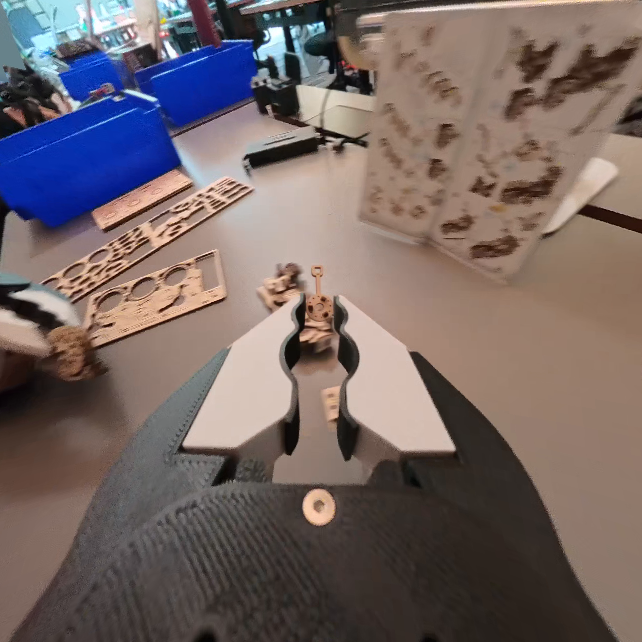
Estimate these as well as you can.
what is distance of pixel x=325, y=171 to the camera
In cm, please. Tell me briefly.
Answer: From the viewpoint of this photo, pixel x=325, y=171 is 42.4cm away.
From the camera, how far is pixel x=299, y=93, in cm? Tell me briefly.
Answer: The camera is separated from pixel x=299, y=93 by 69.1cm.
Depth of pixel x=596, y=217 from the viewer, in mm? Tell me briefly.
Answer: Seen from the camera, pixel x=596, y=217 lies at a depth of 264mm.
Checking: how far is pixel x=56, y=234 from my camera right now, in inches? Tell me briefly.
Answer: The camera sees pixel x=56, y=234 at a depth of 18.4in.
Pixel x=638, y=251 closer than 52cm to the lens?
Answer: Yep
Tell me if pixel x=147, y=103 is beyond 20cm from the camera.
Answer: Yep
